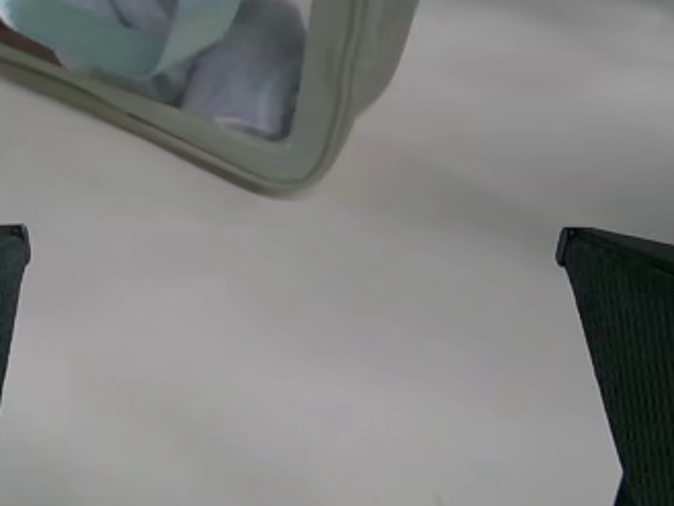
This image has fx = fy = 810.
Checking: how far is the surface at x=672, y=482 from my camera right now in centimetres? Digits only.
8

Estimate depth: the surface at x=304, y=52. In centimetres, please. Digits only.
34

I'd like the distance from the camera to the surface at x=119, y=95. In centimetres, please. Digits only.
38

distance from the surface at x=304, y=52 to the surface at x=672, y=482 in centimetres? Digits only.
28

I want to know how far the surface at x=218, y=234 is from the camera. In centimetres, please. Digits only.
36

